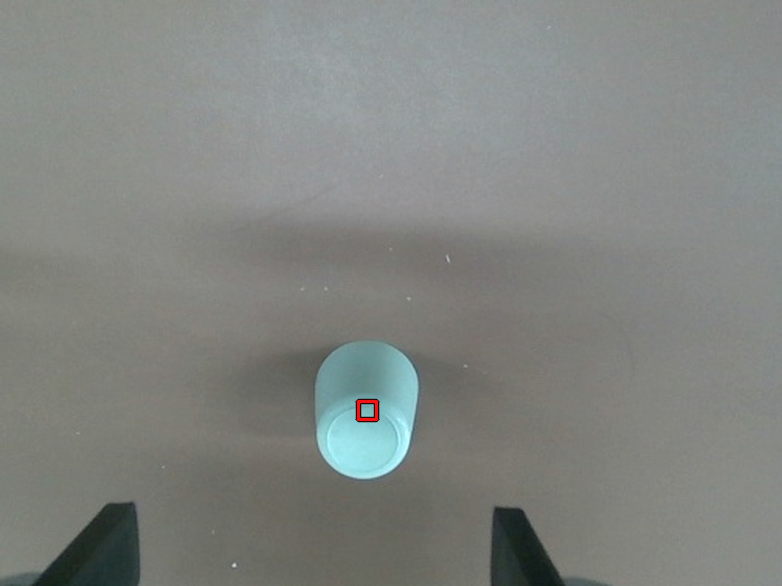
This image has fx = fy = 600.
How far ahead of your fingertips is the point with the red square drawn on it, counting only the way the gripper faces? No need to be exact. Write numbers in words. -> Nineteen centimetres
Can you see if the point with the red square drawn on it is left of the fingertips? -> No
